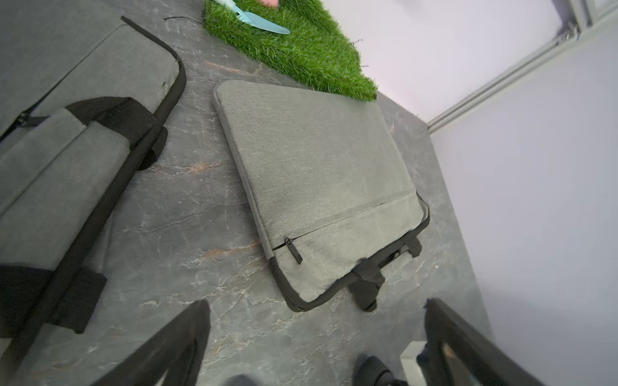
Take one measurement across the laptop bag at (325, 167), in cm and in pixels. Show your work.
True span ≈ 35.6 cm
Edges: (299, 88), (374, 310)
Span in pixels = √((374 − 299)² + (310 − 88)²) = 234 px
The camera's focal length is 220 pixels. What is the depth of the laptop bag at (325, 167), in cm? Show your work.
Depth = focal length × true span ÷ span in pixels = 220 × 35.6 ÷ 234 = 33.5 cm
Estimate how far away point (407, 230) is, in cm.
41.3
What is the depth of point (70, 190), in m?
0.171
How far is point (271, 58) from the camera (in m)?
0.384
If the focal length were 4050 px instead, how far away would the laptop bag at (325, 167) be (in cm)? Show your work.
Depth = focal length × true span ÷ span in pixels = 4050 × 35.6 ÷ 234 = 616.2 cm
